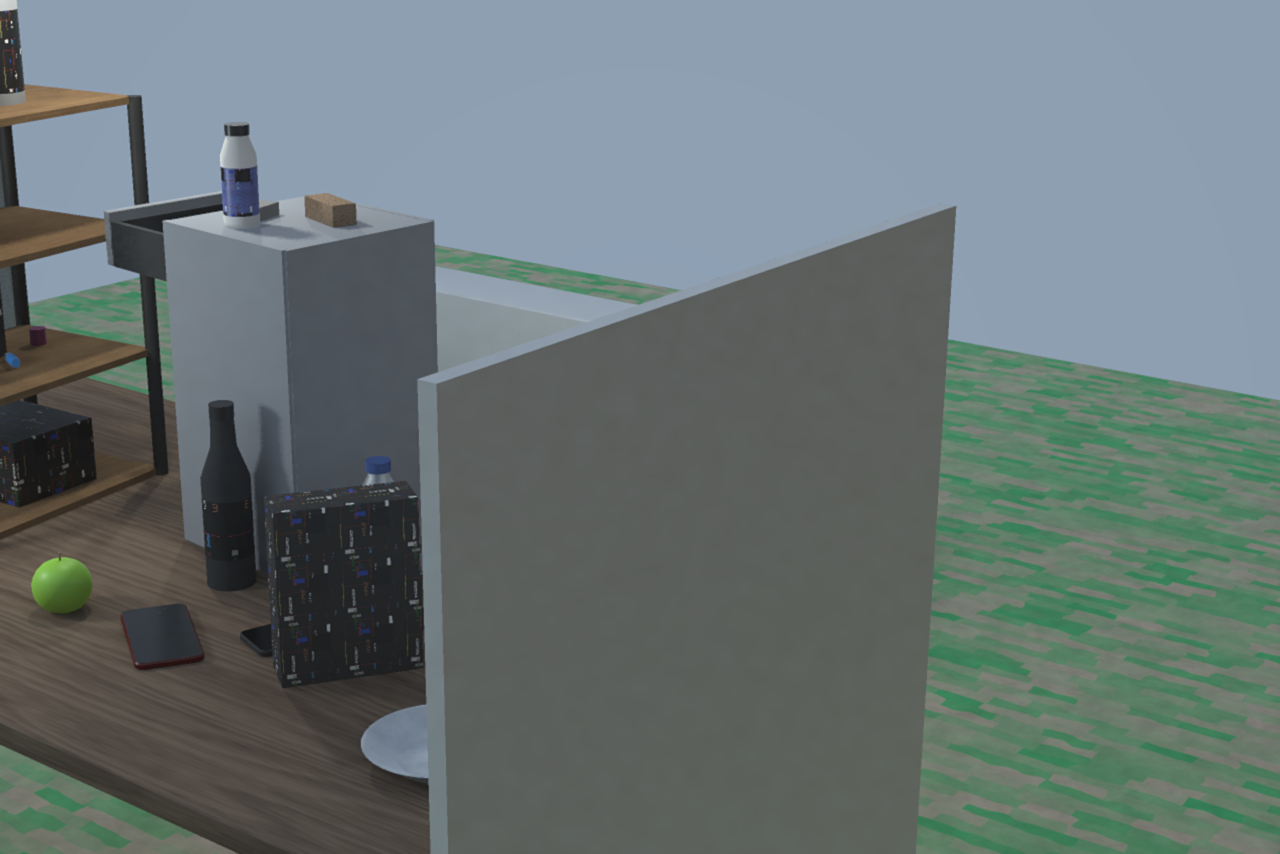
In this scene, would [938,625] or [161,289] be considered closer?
[938,625]

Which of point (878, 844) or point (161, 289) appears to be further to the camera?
point (161, 289)

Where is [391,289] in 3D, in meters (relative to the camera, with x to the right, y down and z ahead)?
(-0.306, -0.169, 2.335)

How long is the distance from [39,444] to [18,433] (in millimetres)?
33

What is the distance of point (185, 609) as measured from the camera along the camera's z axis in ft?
7.36

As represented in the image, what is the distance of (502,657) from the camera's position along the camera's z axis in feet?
5.28

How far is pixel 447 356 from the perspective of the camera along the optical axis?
156.00 inches

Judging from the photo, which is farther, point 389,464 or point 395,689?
point 389,464

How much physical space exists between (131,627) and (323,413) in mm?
338

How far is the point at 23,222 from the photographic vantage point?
261.2 centimetres

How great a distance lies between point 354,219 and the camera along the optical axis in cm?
233.4

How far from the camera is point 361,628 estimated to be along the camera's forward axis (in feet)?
6.81

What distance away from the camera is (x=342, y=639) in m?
2.07

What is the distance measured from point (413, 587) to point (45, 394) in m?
1.24

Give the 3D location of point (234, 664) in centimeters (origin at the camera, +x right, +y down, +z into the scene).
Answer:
(-45.3, 26.5, 212.1)

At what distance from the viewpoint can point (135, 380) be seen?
20.737 feet

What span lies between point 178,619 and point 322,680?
0.792 feet
